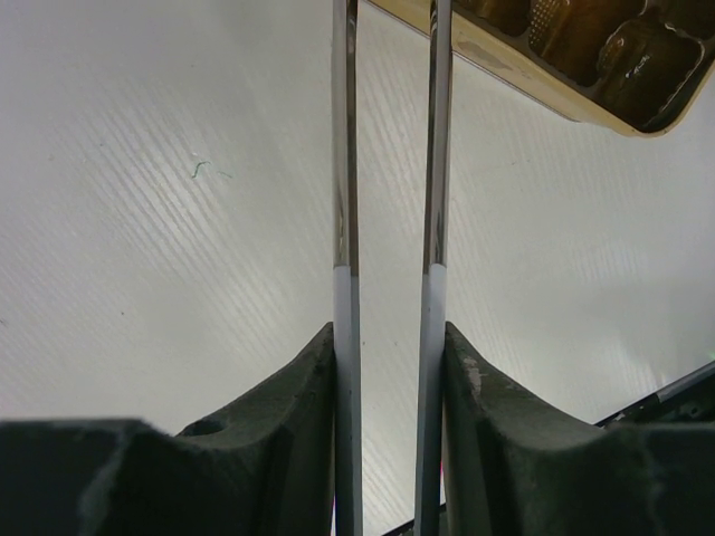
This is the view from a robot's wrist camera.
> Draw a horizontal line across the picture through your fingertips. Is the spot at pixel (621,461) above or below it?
The spot at pixel (621,461) appears below the fingertips in the picture.
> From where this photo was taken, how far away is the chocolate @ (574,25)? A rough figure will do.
Somewhere near 223 millimetres.
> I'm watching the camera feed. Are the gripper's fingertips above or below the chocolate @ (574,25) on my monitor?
In the camera image, the gripper's fingertips are below the chocolate @ (574,25).
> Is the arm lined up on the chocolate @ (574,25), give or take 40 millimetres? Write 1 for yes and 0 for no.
0
